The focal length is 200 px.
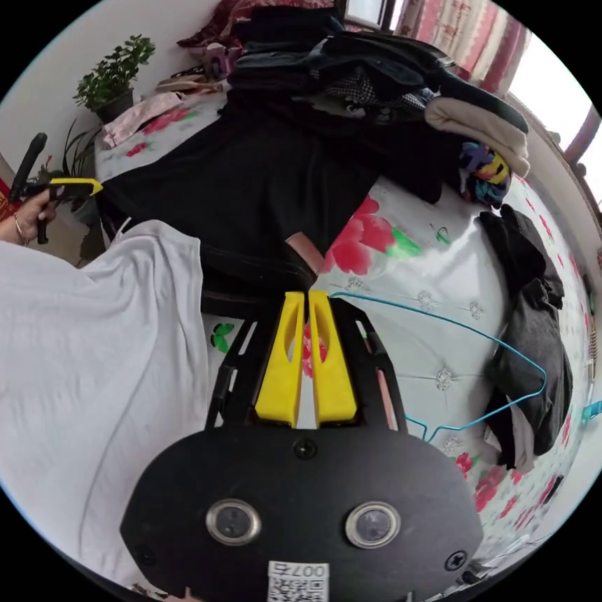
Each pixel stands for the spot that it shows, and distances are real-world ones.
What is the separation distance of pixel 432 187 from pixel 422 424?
1.400 feet

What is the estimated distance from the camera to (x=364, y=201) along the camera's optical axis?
311mm

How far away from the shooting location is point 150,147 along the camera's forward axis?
35.6cm

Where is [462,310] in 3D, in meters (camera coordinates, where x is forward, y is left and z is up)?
(0.263, -0.268, -0.017)

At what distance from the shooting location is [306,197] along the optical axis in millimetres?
289

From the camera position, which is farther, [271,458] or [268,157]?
[268,157]

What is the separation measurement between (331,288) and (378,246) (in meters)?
0.107

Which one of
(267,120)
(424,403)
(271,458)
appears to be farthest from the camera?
(267,120)

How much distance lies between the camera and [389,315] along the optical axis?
25.2cm

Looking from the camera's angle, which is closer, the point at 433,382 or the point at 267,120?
the point at 433,382

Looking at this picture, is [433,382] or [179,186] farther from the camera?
[179,186]

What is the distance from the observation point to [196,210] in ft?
0.883

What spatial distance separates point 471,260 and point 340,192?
0.288 metres

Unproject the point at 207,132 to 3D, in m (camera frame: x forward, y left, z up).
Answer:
(0.338, 0.226, 0.406)

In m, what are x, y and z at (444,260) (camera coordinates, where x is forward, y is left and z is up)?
(0.288, -0.252, 0.069)

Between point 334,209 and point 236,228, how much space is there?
0.508 ft

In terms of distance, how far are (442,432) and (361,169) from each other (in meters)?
0.473

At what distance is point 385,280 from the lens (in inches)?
10.49

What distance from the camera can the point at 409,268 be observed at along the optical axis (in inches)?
10.86

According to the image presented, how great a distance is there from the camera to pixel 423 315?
0.256m

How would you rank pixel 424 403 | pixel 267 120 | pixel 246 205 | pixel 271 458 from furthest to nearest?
pixel 267 120 > pixel 246 205 > pixel 424 403 > pixel 271 458

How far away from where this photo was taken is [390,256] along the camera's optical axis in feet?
0.917

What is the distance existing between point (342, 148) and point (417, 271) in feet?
0.961
